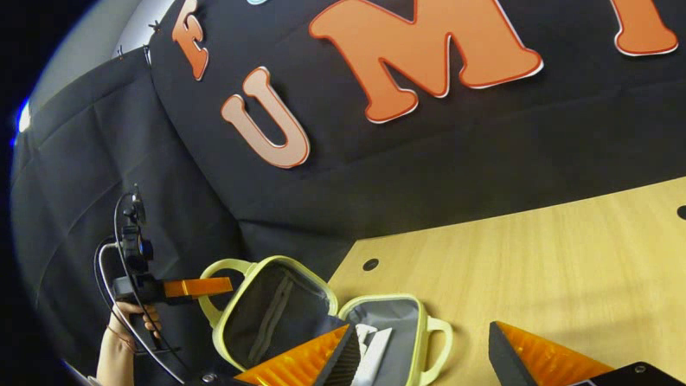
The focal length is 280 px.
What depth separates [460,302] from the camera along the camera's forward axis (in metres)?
0.501

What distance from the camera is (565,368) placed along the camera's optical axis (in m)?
0.064

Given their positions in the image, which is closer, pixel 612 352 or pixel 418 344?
pixel 612 352

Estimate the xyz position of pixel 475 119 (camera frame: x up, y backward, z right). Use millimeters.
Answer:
(168, -480, 248)

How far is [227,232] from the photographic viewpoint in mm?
1081

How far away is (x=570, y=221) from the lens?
0.477 m

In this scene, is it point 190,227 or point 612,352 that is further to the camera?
point 190,227

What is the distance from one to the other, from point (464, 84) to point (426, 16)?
16.4 centimetres

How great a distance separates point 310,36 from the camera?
1.619 feet

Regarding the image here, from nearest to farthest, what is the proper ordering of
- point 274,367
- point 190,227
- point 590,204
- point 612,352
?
point 274,367 → point 612,352 → point 590,204 → point 190,227

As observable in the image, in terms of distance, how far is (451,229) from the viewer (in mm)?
733

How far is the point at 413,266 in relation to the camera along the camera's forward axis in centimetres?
69.7

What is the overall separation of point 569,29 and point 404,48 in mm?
301

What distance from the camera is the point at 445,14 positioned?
1.176 ft

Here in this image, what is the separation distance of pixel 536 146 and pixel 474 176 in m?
0.164

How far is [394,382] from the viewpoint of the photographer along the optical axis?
38.4 cm

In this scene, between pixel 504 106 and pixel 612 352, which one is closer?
pixel 612 352

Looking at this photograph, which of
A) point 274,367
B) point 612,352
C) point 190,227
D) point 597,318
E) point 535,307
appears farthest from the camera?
point 190,227

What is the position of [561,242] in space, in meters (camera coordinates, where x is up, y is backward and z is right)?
(-0.118, -0.449, 0.457)

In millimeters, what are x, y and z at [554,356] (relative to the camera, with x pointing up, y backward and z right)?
(-82, -75, 87)

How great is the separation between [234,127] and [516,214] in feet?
2.731

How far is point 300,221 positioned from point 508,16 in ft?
2.918

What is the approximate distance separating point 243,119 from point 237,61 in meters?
0.189
